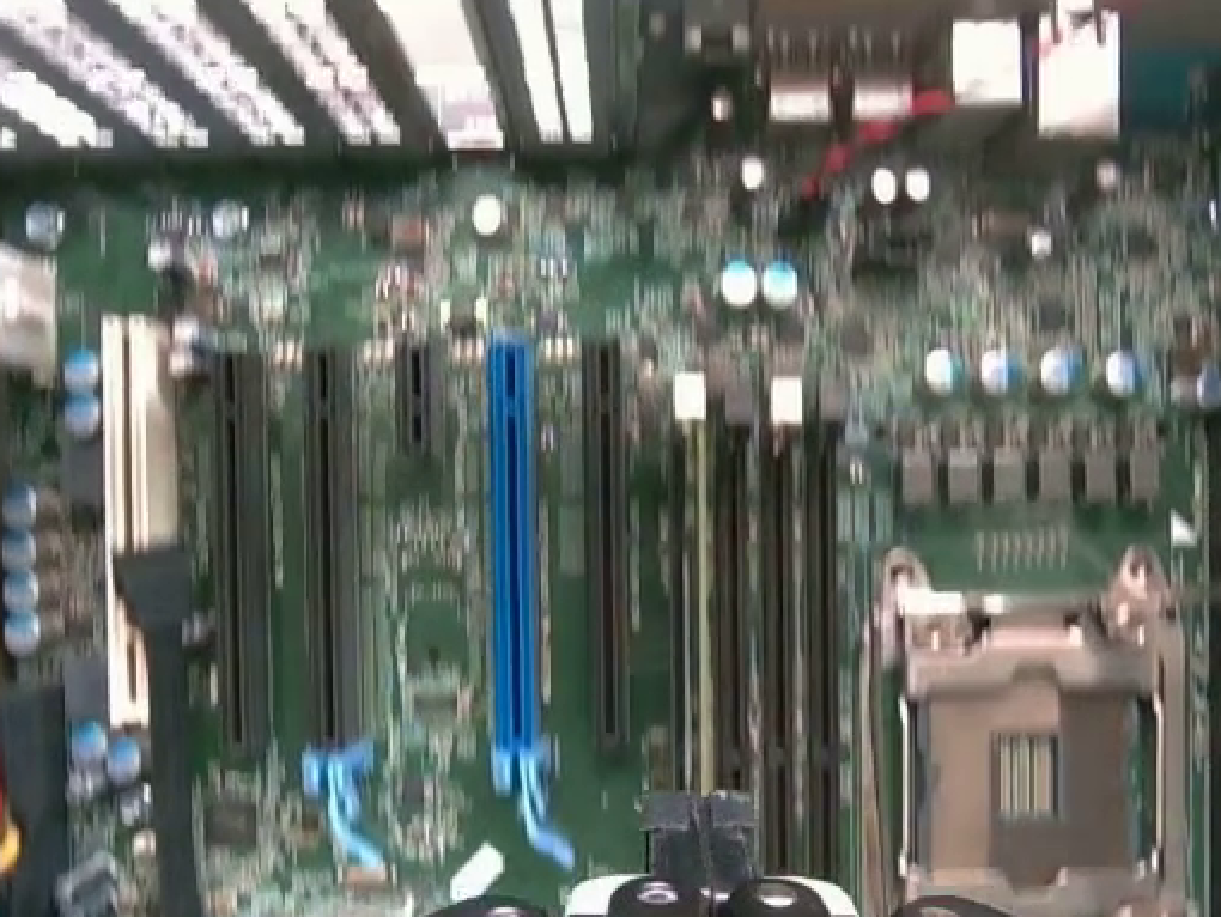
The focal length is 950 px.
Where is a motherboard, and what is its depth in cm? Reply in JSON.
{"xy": [578, 496], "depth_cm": 21.4}
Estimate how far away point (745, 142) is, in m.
0.212
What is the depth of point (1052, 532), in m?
0.216
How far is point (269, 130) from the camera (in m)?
0.194
